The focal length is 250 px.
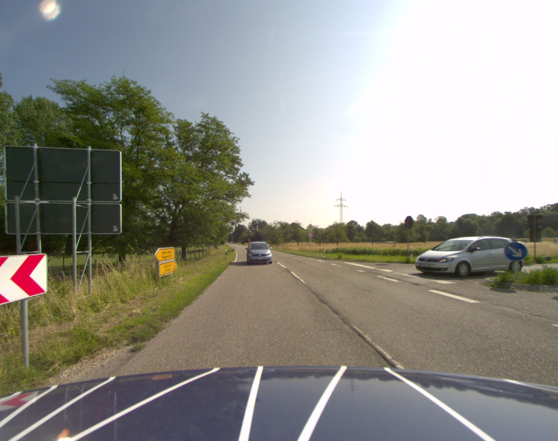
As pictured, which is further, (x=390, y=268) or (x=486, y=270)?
(x=390, y=268)

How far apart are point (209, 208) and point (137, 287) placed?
15.1 meters

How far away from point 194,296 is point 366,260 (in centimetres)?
1417

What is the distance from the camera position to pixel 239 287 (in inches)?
346

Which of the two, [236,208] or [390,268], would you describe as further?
[236,208]

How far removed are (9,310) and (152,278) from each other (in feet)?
20.2

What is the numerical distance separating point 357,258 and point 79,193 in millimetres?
17642

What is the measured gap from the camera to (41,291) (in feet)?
9.90

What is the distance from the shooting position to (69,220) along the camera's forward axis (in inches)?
207

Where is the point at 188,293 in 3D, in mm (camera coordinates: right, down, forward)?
(-2877, 2298, 7370)

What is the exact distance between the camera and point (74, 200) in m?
5.08

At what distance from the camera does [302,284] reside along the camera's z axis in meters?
9.13

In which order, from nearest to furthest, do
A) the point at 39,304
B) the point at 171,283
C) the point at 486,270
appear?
1. the point at 39,304
2. the point at 171,283
3. the point at 486,270

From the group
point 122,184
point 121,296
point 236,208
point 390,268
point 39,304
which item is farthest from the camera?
point 236,208

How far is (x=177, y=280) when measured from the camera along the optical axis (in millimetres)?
10087

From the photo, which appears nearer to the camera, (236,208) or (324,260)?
(324,260)

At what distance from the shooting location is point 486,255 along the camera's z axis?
10.1m

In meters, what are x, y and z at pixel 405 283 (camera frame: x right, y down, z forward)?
(4.61, 2.32, 9.29)

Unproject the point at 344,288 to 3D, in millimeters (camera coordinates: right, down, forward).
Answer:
(2157, 2298, 8329)

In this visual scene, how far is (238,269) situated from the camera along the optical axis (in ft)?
47.4

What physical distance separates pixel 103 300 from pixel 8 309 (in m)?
3.35

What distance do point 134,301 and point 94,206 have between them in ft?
9.13

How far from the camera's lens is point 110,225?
540 cm
